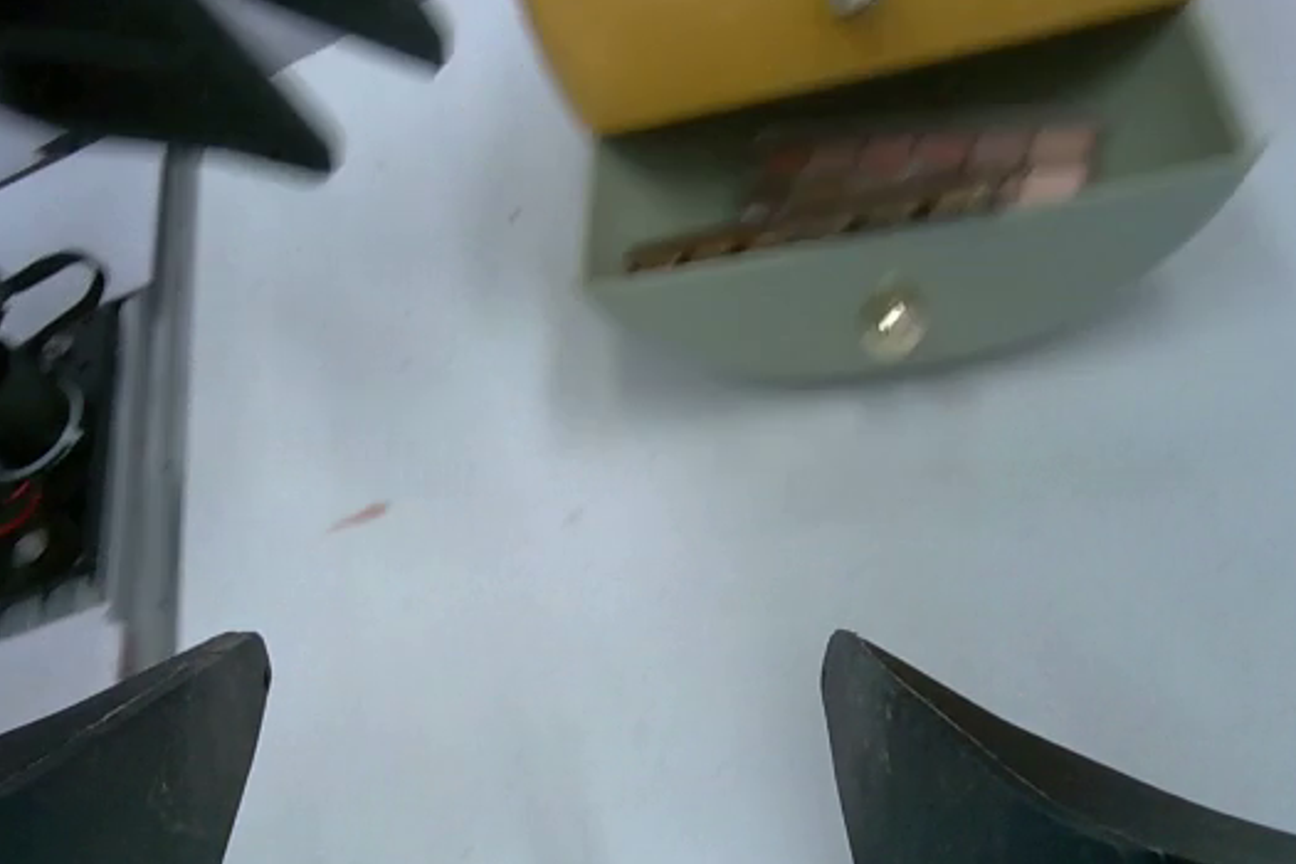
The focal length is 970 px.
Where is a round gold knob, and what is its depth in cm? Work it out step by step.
Position in the image: (892, 317)
Edges: (893, 292), (893, 361)
Size in the image = 361 - 292 = 69 px
Real size ~ 2.4 cm
Depth = focal length * real size / size in the image = 970 * 2.4 / 69 = 33.7 cm
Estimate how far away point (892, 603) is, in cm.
35.4
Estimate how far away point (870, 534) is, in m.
0.370
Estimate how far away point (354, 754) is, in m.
0.401
